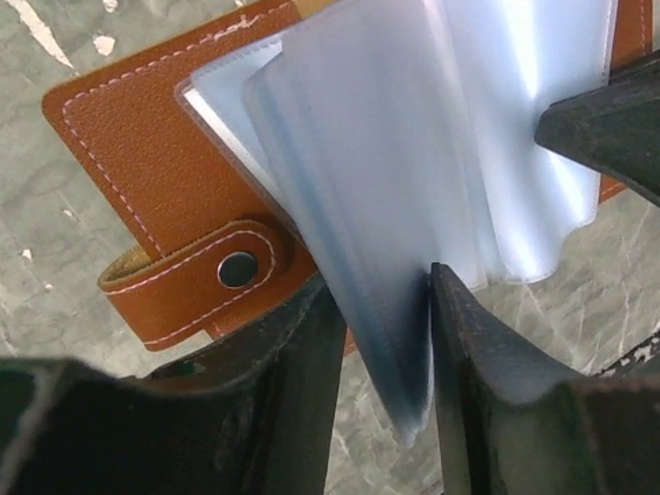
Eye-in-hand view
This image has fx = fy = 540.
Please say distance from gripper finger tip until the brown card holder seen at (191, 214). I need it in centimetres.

6.1

